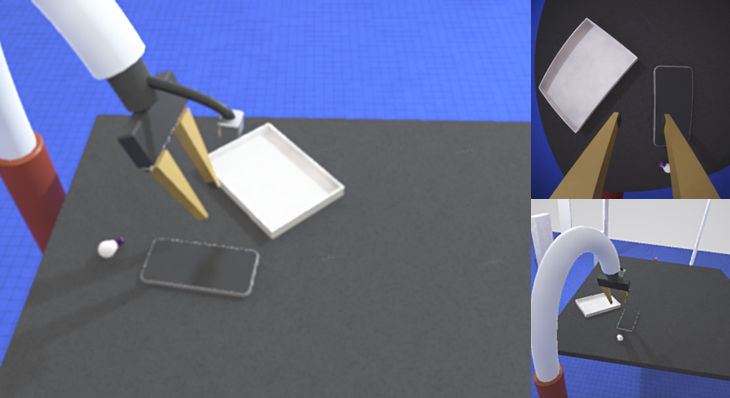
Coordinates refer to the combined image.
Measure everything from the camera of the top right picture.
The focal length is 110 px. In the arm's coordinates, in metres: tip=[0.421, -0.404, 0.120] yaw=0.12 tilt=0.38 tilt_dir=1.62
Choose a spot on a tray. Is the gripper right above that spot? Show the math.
Tray: pixel (585, 73)
Going straight down, the gripper lands at: (641, 106)
Offset right in the image ≈ -0.114 m
Offset up in the image ≈ 0.060 m
Image right, in the arm's axes = (cos(yaw), sin(yaw)) = (cos(0.12), sin(0.12)) = (0.993, 0.120)
Image up, in the arm's axes = (-sin(yaw), cos(yaw)) = (-0.120, 0.993)
Move = offset right × image right + offset up × image up = -0.114 × (0.993, 0.120) + 0.060 × (-0.120, 0.993) = (-0.120, 0.046) m
Goal = tip + move = (0.421, -0.404) + (-0.120, 0.046) = (0.301, -0.358) m
Distance to move = √((-0.120)² + 0.046²) = 0.129 m
Lined up (within 0.02 m)? 0.129 ≥ 0.02, so no
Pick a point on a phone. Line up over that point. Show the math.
Phone: pixel (672, 99)
Going straight down, the gripper lands at: (641, 106)
Offset right in the image ≈ 0.059 m
Offset up in the image ≈ 0.015 m
Image right, in the arm's axes = (cos(yaw), sin(yaw)) = (cos(0.12), sin(0.12)) = (0.993, 0.120)
Image up, in the arm's axes = (-sin(yaw), cos(yaw)) = (-0.120, 0.993)
Move = offset right × image right + offset up × image up = 0.059 × (0.993, 0.120) + 0.015 × (-0.120, 0.993) = (0.057, 0.022) m
Goal = tip + move = (0.421, -0.404) + (0.057, 0.022) = (0.478, -0.382) m
Distance to move = √(0.057² + 0.022²) = 0.061 m
Lined up to begin with (within 0.02 m)? 0.061 ≥ 0.02, so no
